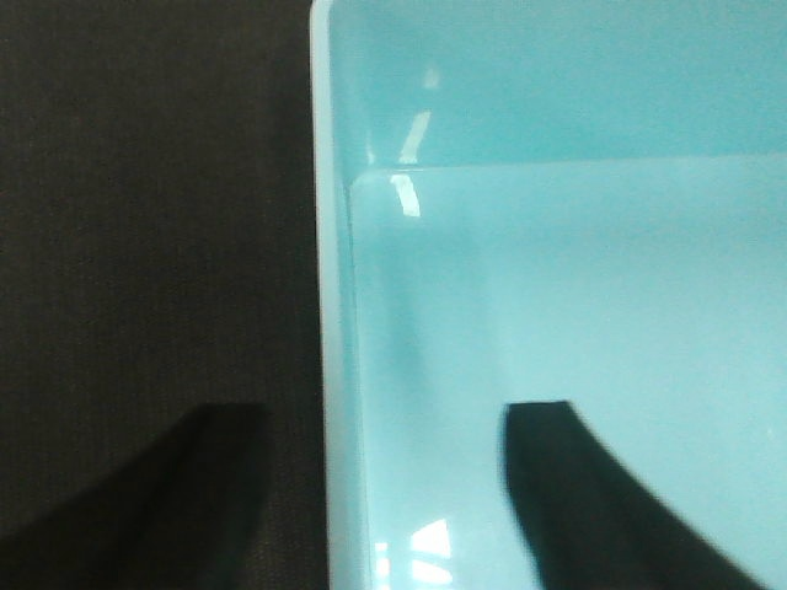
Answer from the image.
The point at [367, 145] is 2.1 cm above the table.
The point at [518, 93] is 5.0 cm above the table.
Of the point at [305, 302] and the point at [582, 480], the point at [582, 480] is higher.
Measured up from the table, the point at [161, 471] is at 14.1 cm.
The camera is 22.9 cm above the table.
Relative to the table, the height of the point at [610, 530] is 15.7 cm.
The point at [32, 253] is 0.0 cm above the table.
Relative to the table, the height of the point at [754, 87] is 5.2 cm.
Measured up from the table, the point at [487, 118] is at 3.9 cm.
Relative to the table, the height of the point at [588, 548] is 15.9 cm.
